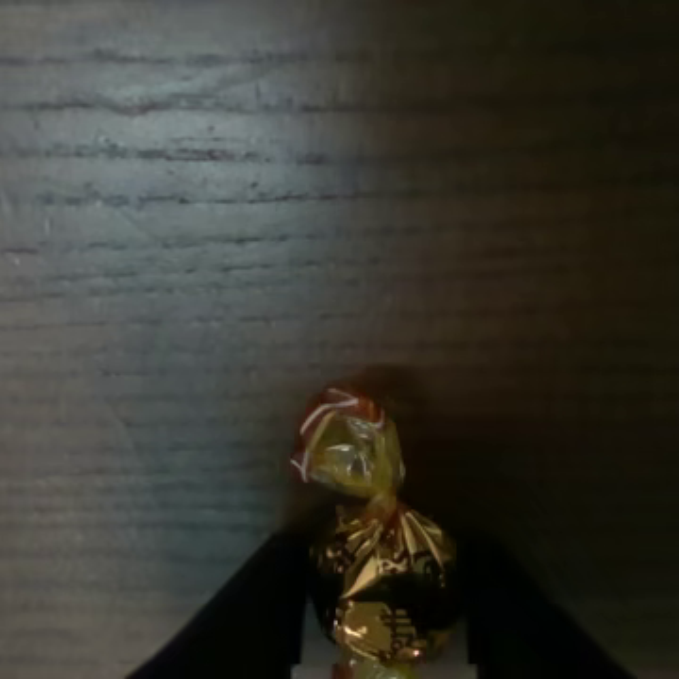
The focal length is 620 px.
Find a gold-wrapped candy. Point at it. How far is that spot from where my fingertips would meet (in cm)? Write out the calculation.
Where the fingertips would meet: at (394, 535), depth ≈ 9.9 cm
Gold-wrapped candy: at (385, 596), depth ≈ 7.9 cm
Ahead = object depth - fingertip depth = 7.9 - 9.9 = -2.0 cm
Right of the fingertips ≈ -0.1 cm
Down from the fingertips ≈ 0.2 cm
Total distance = sqrt(ahead^2 + right^2 + down^2) = sqrt((-2.0)^2 + (-0.1)^2 + 0.2^2) = 2.0 cm
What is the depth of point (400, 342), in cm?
8.3
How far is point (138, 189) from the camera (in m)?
0.077
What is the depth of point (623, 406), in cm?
8.6
